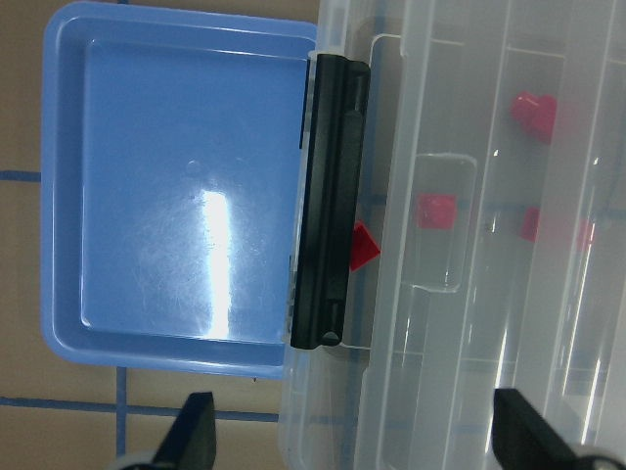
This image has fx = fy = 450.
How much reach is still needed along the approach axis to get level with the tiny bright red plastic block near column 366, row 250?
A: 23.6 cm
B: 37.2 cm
A
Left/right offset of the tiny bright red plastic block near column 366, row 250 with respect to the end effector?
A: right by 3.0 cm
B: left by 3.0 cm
A
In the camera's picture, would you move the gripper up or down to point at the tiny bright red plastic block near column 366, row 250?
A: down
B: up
B
